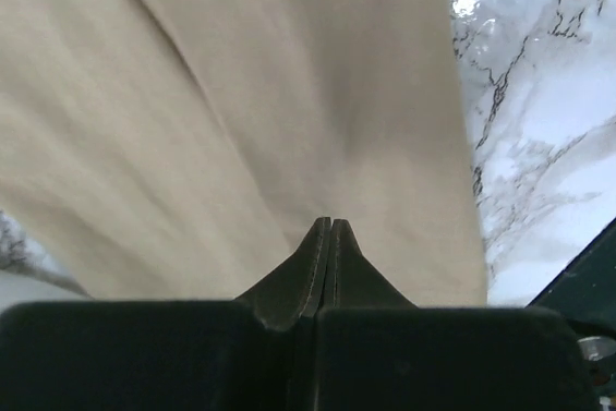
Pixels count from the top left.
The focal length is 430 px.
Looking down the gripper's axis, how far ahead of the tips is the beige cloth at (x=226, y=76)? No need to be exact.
Approx. 4 centimeters.
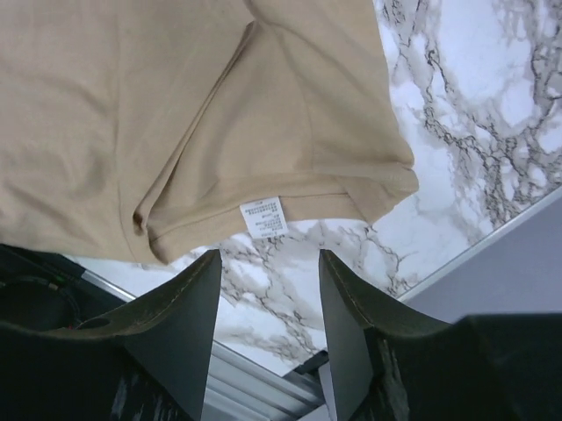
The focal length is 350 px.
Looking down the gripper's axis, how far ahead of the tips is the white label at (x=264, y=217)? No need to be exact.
Approx. 9 centimeters.
